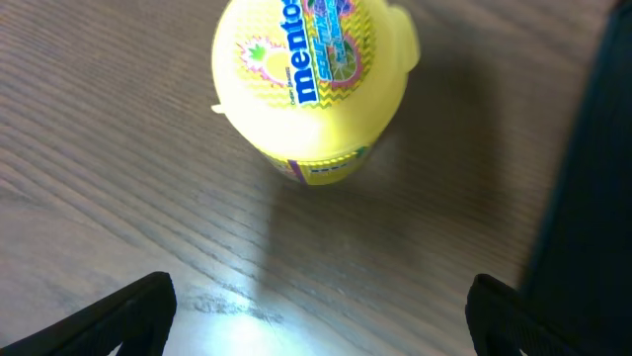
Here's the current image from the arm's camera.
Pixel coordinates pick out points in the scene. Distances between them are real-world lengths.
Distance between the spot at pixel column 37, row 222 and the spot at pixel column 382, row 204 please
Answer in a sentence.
The segment joining the spot at pixel column 37, row 222 and the spot at pixel column 382, row 204 has a length of 186 mm.

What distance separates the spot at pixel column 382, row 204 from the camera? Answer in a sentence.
The camera sees the spot at pixel column 382, row 204 at a depth of 169 mm.

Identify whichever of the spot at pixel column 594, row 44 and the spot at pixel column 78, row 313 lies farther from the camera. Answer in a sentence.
Between the spot at pixel column 594, row 44 and the spot at pixel column 78, row 313, the one lying at greater depth is the spot at pixel column 594, row 44.

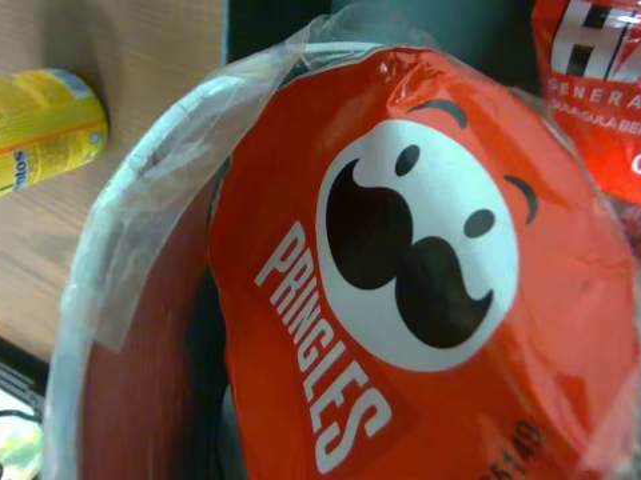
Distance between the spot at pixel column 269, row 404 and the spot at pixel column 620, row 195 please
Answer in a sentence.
The segment joining the spot at pixel column 269, row 404 and the spot at pixel column 620, row 195 has a length of 115 mm.

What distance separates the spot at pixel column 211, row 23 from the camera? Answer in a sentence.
The camera sees the spot at pixel column 211, row 23 at a depth of 207 mm.

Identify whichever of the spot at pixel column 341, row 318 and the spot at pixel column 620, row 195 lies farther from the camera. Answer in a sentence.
Between the spot at pixel column 341, row 318 and the spot at pixel column 620, row 195, the one lying at greater depth is the spot at pixel column 620, row 195.

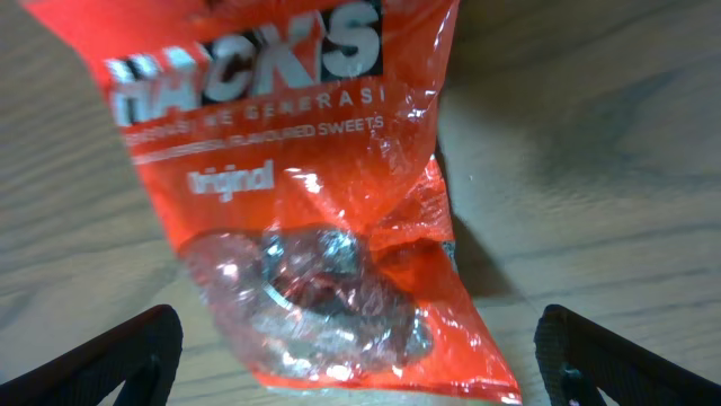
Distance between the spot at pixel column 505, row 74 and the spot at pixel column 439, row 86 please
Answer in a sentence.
The segment joining the spot at pixel column 505, row 74 and the spot at pixel column 439, row 86 has a length of 32 mm.

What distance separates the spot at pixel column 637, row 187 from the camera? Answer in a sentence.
The camera sees the spot at pixel column 637, row 187 at a depth of 120 mm.

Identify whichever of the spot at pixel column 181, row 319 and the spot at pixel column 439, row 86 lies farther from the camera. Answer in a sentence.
Between the spot at pixel column 181, row 319 and the spot at pixel column 439, row 86, the one lying at greater depth is the spot at pixel column 181, row 319.

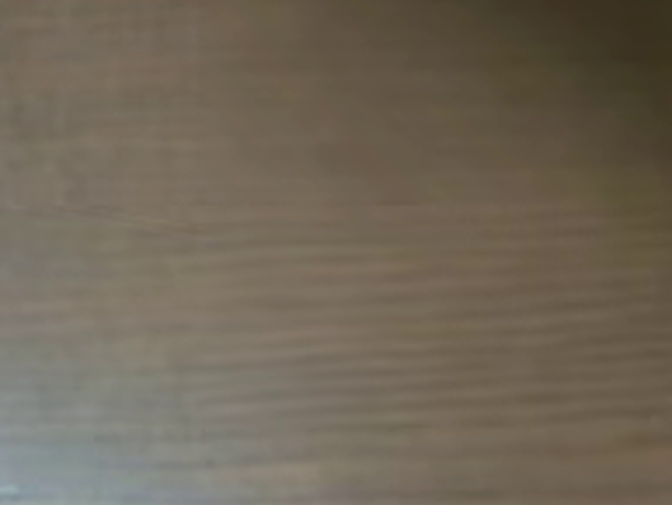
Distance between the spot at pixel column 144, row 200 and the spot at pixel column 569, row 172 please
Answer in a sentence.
The segment joining the spot at pixel column 144, row 200 and the spot at pixel column 569, row 172 has a length of 120 mm.

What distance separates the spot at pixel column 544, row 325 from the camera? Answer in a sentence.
The camera sees the spot at pixel column 544, row 325 at a depth of 324 mm.

